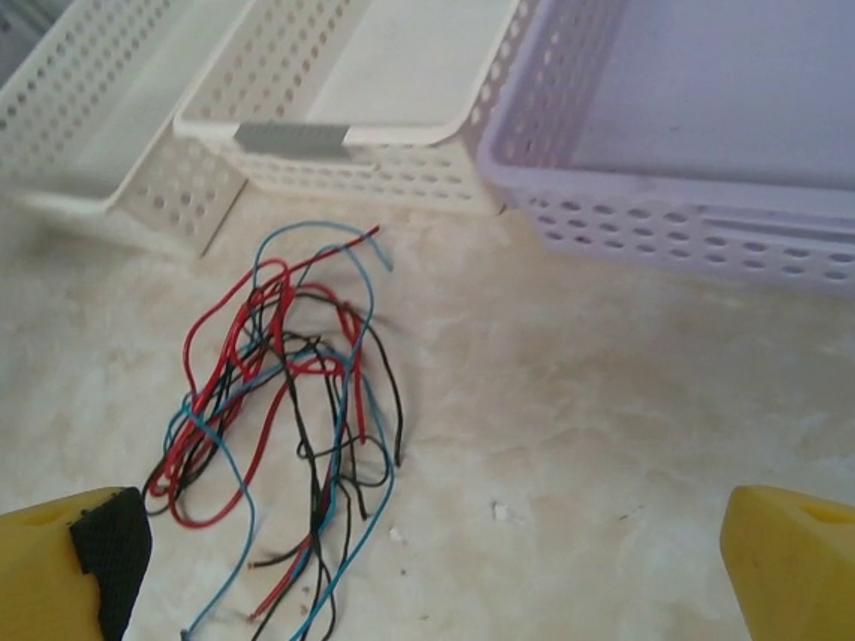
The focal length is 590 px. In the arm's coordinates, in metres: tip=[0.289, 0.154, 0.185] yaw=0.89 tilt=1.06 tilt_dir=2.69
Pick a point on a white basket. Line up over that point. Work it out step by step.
White basket: pixel (352, 84)
Where the gripper would land: (603, 603)
Offset right in the picture: about -0.129 m
Offset up in the picture: about 0.358 m
Picture right, in the arm's axes = (cos(yaw), sin(yaw)) = (cos(0.89), sin(0.89)) = (0.629, 0.777)
Picture up, in the arm's axes = (-sin(yaw), cos(yaw)) = (-0.777, 0.629)
Move = offset right * picture right + offset up * picture up = -0.129 * (0.629, 0.777) + 0.358 * (-0.777, 0.629) = (-0.359, 0.125) m
Target = tip + move = (0.289, 0.154) + (-0.359, 0.125) = (-0.070, 0.279) m
Distance to move = sqrt((-0.359)^2 + 0.125^2) = 0.380 m
Lined up to begin with (within 0.02 m)? 0.380 >= 0.02, so no
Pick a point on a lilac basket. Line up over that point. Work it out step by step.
Lilac basket: pixel (703, 111)
Where the gripper would land: (603, 603)
Offset right in the picture: about 0.093 m
Offset up in the picture: about 0.233 m
Picture right, in the arm's axes = (cos(yaw), sin(yaw)) = (cos(0.89), sin(0.89)) = (0.629, 0.777)
Picture up, in the arm's axes = (-sin(yaw), cos(yaw)) = (-0.777, 0.629)
Move = offset right * picture right + offset up * picture up = 0.093 * (0.629, 0.777) + 0.233 * (-0.777, 0.629) = (-0.123, 0.219) m
Target = tip + move = (0.289, 0.154) + (-0.123, 0.219) = (0.166, 0.373) m
Distance to move = sqrt((-0.123)^2 + 0.219^2) = 0.251 m
Lined up to begin with (within 0.02 m)? 0.251 >= 0.02, so no
